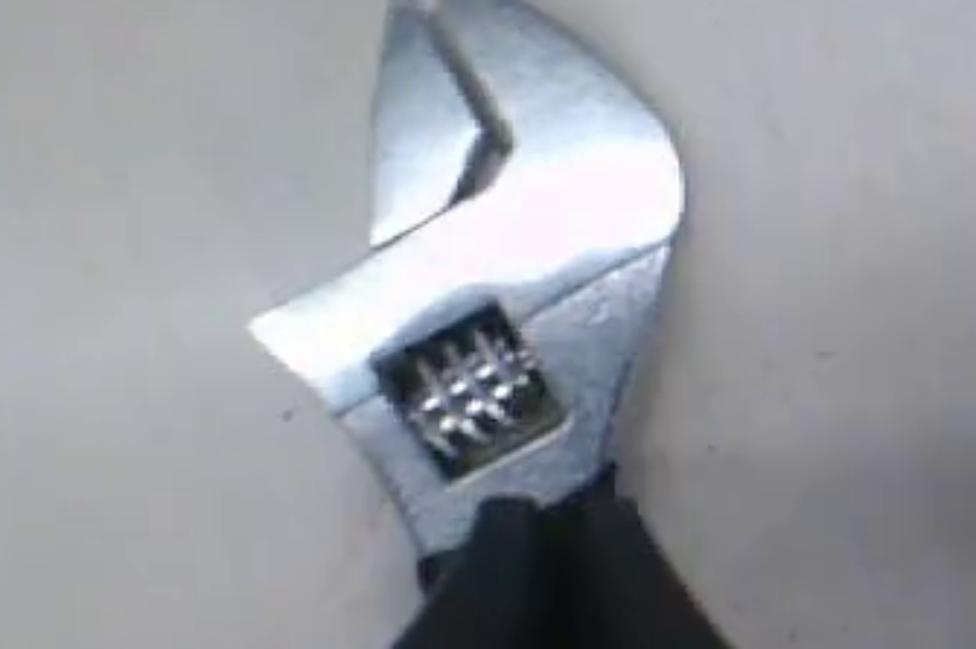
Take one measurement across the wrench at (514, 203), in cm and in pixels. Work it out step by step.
True size ≈ 5.3 cm
Edges: (389, 490), (584, 45)
Size in the image = √((584 − 389)² + (490 − 45)²) = 486 px
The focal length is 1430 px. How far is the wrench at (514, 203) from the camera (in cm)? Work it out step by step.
Depth = focal length × true size ÷ size in the image = 1430 × 5.3 ÷ 486 = 15.6 cm
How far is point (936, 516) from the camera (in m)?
0.158
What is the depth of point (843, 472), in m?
0.160
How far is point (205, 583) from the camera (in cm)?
17.0
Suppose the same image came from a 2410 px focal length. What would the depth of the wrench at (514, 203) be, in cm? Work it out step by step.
Depth = focal length × true size ÷ size in the image = 2410 × 5.3 ÷ 486 = 26.3 cm
